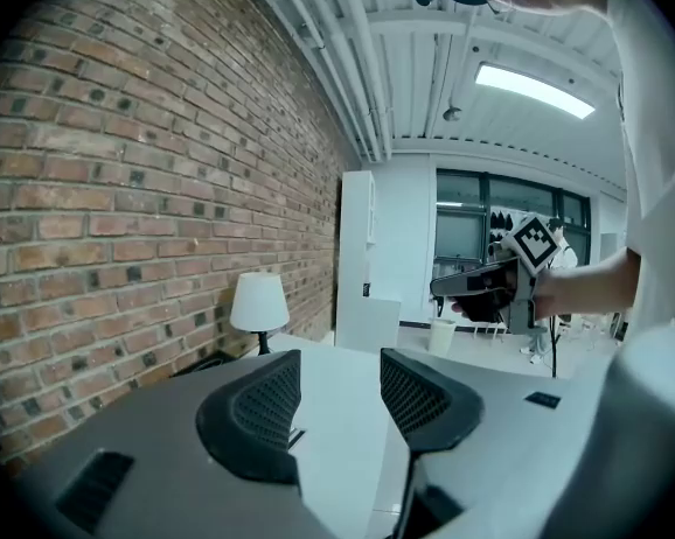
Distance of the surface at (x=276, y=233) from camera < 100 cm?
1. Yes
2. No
1. Yes

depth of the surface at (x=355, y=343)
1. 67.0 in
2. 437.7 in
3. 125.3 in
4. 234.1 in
1. 67.0 in

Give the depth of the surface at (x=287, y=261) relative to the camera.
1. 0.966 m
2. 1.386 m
1. 0.966 m

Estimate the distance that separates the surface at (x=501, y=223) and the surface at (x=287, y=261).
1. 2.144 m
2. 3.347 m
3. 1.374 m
2. 3.347 m

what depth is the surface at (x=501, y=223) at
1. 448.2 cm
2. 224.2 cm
2. 224.2 cm

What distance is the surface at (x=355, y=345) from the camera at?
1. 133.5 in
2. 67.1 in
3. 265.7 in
2. 67.1 in

